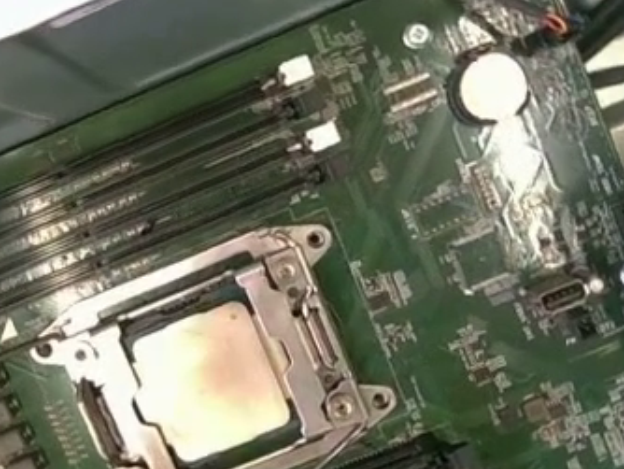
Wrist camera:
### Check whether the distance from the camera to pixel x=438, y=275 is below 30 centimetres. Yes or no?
Yes.

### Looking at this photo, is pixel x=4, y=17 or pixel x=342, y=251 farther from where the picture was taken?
Pixel x=342, y=251.

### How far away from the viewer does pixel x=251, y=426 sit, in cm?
About 23.2 centimetres.

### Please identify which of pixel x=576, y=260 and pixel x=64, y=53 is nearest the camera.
Pixel x=64, y=53.

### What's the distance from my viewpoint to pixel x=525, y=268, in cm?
About 24.4 centimetres.

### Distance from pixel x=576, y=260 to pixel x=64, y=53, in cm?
About 17.2 centimetres.

